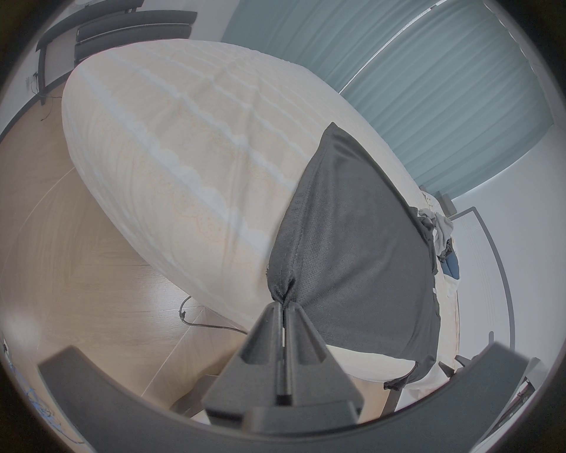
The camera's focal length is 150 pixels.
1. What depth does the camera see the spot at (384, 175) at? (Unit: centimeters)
35 cm
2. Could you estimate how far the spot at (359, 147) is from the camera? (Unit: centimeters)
32 cm
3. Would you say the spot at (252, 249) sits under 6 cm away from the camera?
no
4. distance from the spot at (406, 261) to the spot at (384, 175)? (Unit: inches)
9 in
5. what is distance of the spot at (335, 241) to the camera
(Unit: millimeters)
169 mm
